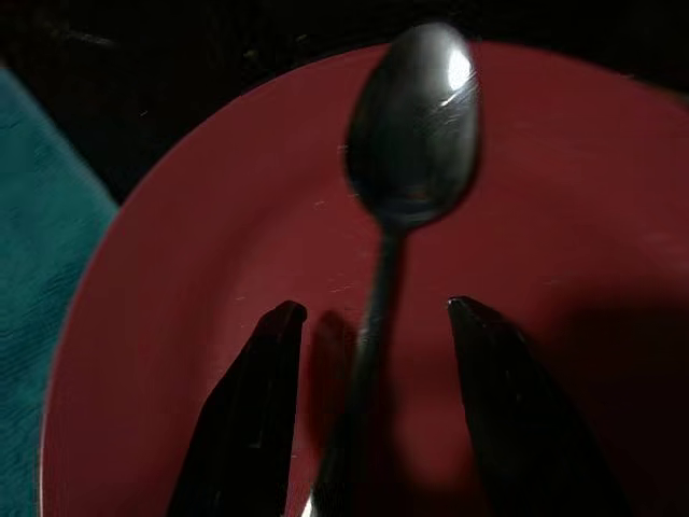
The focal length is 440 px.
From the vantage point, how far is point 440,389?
0.358ft

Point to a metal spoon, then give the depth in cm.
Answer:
(412, 128), 12.4 cm

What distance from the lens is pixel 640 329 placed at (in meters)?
0.109

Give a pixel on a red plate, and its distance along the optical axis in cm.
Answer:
(581, 217), 12.0 cm

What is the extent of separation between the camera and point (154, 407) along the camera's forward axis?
4.54 inches

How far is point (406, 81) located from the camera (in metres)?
0.124

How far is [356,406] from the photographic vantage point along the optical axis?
0.342 feet

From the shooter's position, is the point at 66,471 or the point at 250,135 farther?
the point at 250,135

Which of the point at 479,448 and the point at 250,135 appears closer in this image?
the point at 479,448

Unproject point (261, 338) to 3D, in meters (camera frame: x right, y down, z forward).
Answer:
(-0.018, 0.017, 0.087)

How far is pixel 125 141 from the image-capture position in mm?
188

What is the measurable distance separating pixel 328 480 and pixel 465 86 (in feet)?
0.354

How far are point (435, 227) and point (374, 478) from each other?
67 millimetres

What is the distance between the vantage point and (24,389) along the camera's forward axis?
14.5 cm

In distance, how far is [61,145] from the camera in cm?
19.1

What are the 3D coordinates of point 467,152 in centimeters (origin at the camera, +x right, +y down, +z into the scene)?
(3.3, -2.9, 12.2)

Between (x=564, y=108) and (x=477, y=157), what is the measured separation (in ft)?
0.089

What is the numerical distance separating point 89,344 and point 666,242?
152mm

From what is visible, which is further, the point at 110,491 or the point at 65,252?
the point at 65,252
